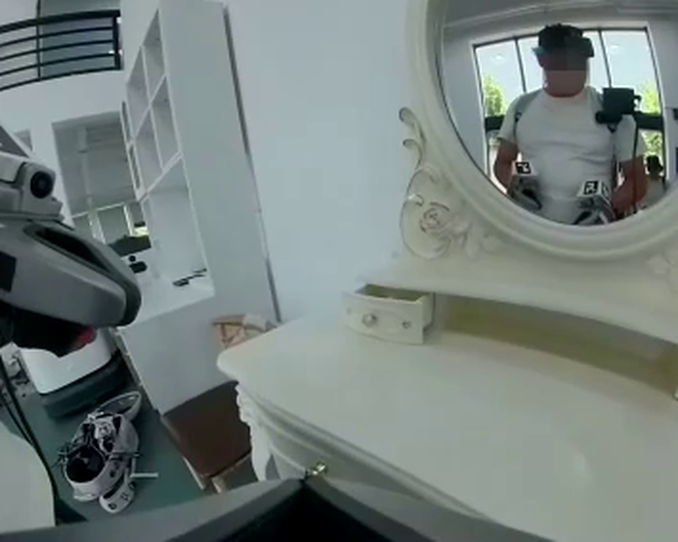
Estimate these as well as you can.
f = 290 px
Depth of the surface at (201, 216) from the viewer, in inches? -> 41.0 in.
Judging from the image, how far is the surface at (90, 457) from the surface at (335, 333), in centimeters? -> 154.3 cm.
